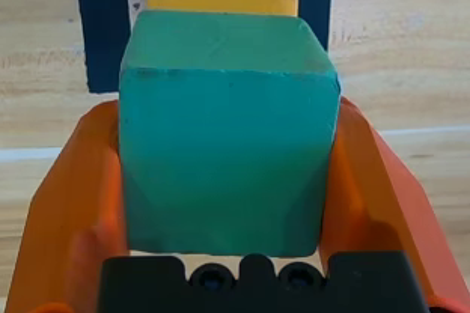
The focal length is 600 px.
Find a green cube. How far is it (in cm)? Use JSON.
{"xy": [229, 95], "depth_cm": 11.0}
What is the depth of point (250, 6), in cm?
15.4
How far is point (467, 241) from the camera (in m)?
0.296
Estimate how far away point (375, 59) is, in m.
0.250
